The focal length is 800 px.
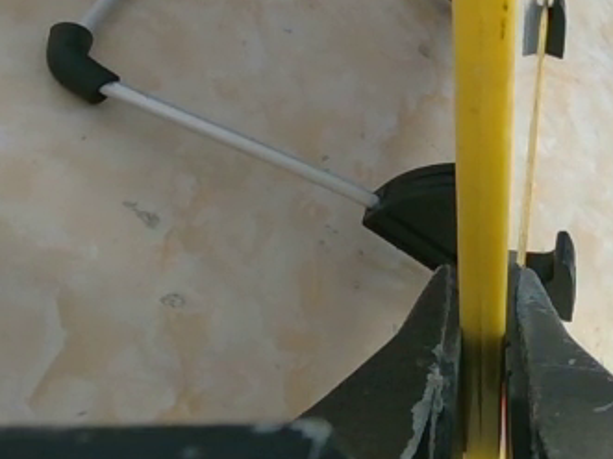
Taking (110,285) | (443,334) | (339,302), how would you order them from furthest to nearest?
(339,302), (110,285), (443,334)

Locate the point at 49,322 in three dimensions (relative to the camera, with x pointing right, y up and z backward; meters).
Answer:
(-0.057, -0.021, -0.202)

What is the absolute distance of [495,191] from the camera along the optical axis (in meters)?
0.093

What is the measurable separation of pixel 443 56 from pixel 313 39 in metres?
0.067

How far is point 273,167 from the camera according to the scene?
25.7 cm

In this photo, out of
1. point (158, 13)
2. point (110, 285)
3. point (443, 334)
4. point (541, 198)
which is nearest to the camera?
point (443, 334)

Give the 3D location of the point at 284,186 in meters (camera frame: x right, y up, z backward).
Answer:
(-0.006, 0.014, -0.256)

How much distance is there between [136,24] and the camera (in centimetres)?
26.2

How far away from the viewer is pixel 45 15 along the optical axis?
24.6 cm

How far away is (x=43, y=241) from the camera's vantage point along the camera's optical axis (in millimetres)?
211

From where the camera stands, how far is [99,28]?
25.4 cm

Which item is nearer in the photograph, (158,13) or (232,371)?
(232,371)

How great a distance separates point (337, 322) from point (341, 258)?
23 millimetres

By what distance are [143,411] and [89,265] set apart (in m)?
0.039

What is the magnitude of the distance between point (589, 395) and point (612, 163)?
0.998ft

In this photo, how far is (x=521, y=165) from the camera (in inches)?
12.63

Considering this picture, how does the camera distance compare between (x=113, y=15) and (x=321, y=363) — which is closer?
(x=321, y=363)

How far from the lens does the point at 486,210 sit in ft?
0.314

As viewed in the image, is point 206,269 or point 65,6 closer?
point 206,269

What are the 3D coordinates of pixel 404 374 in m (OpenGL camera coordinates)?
(0.012, -0.017, -0.094)

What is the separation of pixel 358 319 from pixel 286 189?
0.152 feet

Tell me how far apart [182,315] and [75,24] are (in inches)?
3.60

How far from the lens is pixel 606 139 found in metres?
0.369
